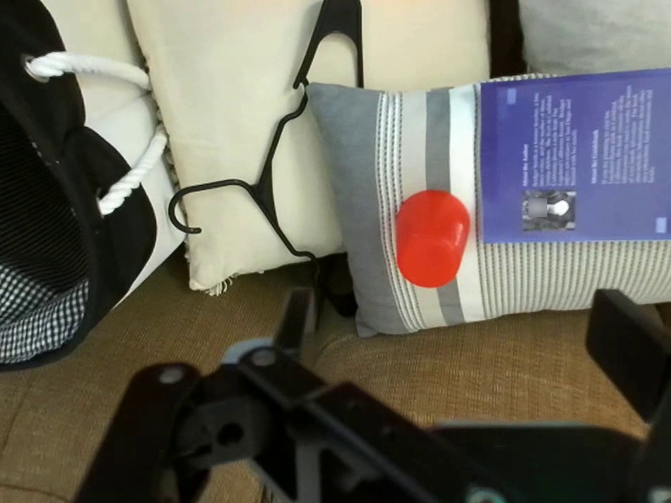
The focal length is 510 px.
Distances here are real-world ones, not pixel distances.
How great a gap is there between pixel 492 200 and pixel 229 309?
14.52 inches

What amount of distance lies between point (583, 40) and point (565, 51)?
0.078ft

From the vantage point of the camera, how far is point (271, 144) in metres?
0.568

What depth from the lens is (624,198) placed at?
0.475 metres

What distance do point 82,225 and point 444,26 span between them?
435 mm

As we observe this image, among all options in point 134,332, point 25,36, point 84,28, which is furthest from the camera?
point 134,332

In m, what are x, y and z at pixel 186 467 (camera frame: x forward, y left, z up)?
(0.106, 0.030, -0.045)

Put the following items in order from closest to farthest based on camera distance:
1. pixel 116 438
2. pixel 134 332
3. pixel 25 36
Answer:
pixel 116 438, pixel 25 36, pixel 134 332

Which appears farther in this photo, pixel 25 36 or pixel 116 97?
pixel 116 97

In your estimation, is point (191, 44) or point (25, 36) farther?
point (191, 44)

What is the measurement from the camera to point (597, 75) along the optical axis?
18.19 inches

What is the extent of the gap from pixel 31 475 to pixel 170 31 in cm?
52.8

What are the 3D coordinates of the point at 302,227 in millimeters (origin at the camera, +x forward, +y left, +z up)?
(609, 39, 29)

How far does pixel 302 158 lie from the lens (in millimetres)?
576

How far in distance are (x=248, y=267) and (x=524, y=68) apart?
1.425 ft

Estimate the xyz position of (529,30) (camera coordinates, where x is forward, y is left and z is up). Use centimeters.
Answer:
(59.9, -22.9, 26.1)

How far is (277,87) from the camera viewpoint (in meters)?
0.552

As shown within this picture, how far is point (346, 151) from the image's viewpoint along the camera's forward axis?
1.733ft

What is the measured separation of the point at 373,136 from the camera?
0.511 meters

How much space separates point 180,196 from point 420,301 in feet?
0.946

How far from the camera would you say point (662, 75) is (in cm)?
44.6

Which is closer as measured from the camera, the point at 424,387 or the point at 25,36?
the point at 25,36

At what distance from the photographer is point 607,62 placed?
55.5 cm
